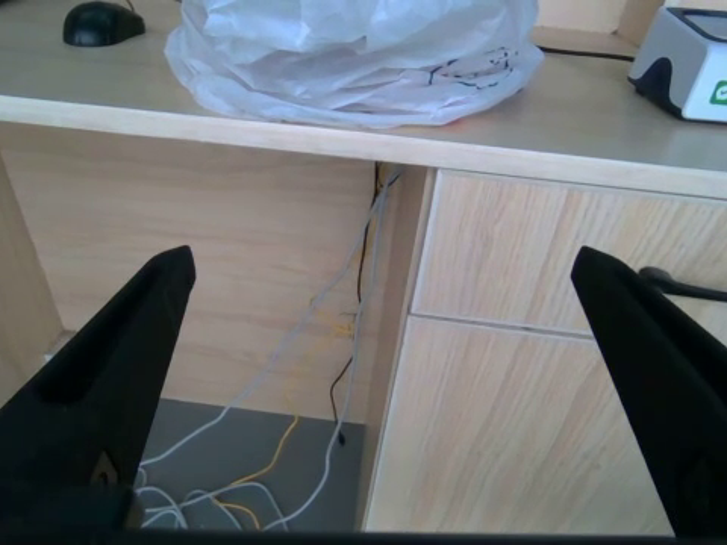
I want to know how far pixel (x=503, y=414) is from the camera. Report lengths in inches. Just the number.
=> 17.5
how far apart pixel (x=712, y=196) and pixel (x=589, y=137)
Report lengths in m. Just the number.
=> 0.076
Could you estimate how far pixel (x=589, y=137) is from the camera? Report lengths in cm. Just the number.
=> 30.2
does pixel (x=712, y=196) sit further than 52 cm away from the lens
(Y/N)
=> N
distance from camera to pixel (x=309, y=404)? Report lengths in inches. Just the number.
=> 47.5
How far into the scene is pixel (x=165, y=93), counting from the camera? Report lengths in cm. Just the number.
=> 33.9
